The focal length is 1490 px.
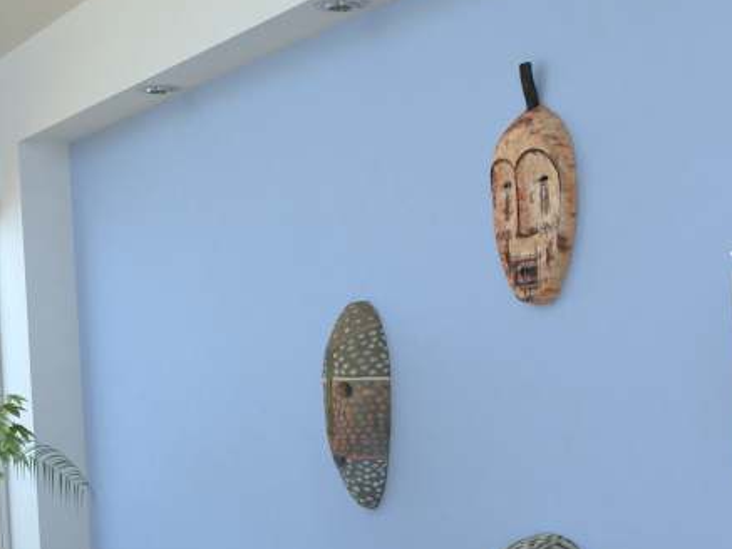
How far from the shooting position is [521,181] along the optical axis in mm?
3135

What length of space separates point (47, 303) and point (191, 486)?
4.10 feet

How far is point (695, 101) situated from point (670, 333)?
1.43ft

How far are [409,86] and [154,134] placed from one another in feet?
5.40

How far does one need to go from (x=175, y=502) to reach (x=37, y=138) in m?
1.56

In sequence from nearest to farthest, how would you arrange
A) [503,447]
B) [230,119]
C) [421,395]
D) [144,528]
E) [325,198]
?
1. [503,447]
2. [421,395]
3. [325,198]
4. [230,119]
5. [144,528]

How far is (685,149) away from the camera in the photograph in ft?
9.11

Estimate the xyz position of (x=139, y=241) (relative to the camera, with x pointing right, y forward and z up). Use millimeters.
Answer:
(-788, 5202, 111)

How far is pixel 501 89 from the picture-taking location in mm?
3288

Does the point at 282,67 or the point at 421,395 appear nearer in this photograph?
the point at 421,395

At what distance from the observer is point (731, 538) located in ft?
8.78

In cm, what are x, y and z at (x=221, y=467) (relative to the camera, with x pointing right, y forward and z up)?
(-45, 464, -61)

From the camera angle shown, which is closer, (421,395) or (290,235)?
(421,395)

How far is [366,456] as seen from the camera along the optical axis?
3.73 metres

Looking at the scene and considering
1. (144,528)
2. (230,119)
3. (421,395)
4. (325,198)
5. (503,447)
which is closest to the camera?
(503,447)

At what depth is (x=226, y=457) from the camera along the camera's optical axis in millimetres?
4608

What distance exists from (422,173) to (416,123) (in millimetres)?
124

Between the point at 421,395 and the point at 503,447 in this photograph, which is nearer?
the point at 503,447

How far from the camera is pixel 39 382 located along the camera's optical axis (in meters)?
5.71

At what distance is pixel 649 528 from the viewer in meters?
2.87

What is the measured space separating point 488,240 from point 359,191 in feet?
1.97

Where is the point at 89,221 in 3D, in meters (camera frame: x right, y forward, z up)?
(-1.04, 5.65, 0.20)

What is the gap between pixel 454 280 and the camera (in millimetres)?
3463
